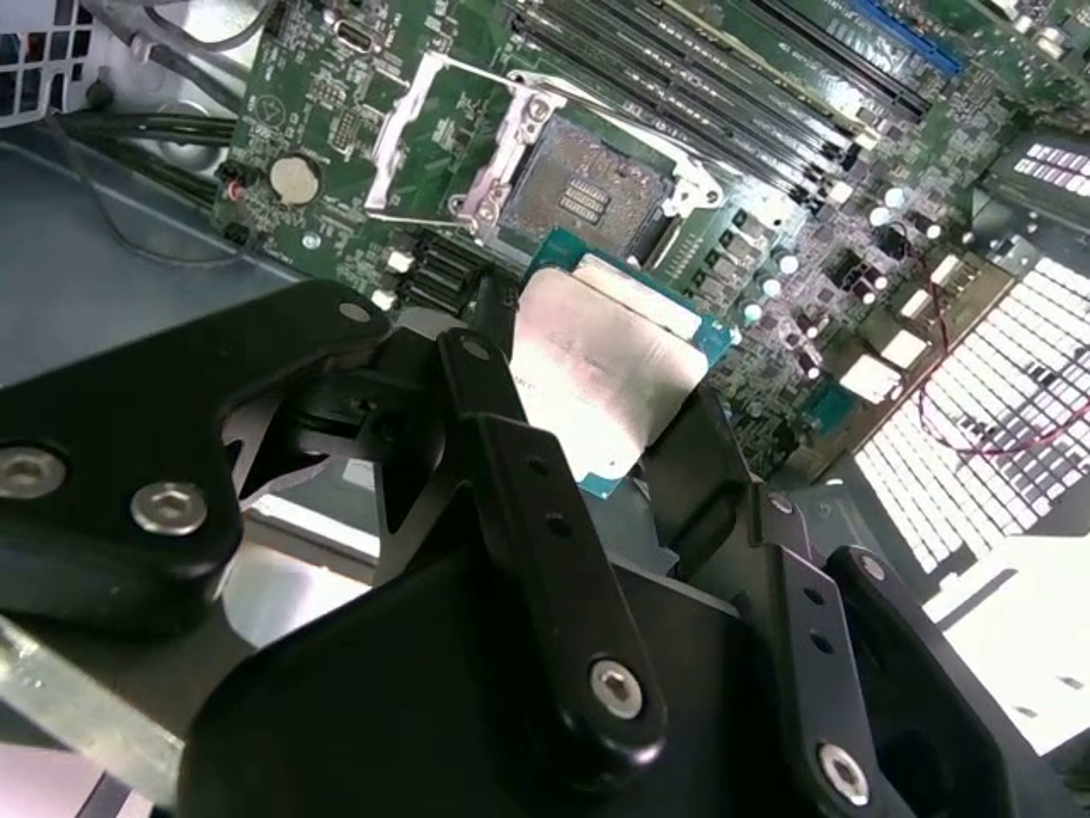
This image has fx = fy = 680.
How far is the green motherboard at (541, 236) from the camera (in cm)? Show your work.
True span: about 32.3 cm
Endpoints: (229, 236), (961, 236)
Span in pixels = 961 - 229 = 732 px
Distance = focal length * true span / span in pixels = 680 * 32.3 / 732 = 30.0 cm
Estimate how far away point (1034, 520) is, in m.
0.210
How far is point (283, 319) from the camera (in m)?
0.097
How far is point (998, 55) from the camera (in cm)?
21.5
